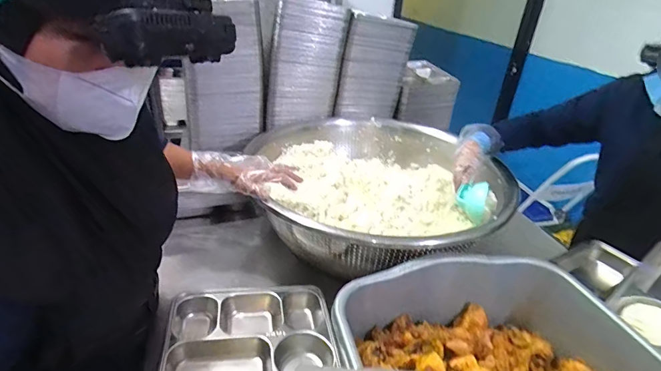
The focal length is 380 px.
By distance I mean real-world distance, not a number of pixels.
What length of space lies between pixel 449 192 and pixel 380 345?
0.52m

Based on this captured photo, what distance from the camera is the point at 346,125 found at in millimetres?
1257

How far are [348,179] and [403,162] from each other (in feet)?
0.89

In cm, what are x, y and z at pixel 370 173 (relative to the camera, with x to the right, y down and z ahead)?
(11.2, -3.4, 105.7)

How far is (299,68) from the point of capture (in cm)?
125.9

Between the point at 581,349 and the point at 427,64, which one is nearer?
the point at 581,349

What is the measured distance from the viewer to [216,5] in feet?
3.89

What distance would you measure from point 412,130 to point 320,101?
1.072 feet

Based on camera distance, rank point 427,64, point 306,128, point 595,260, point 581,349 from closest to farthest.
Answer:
point 581,349
point 595,260
point 306,128
point 427,64

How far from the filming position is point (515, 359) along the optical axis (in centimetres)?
67.9

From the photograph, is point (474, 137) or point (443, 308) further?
point (474, 137)

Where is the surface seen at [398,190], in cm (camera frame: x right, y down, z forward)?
(17.1, 1.3, 96.5)

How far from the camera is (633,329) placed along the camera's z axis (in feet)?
2.05

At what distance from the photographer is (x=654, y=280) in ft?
2.45

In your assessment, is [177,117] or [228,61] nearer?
[228,61]

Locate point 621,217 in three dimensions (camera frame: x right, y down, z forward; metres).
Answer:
(0.688, 0.076, 0.900)

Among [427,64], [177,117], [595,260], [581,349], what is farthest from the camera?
[177,117]

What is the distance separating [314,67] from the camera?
1268 millimetres

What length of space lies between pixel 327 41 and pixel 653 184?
953mm

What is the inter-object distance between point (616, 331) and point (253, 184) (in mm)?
712

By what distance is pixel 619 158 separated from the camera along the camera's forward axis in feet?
3.05

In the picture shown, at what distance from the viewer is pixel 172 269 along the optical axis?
0.83 meters

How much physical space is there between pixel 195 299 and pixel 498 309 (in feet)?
1.93
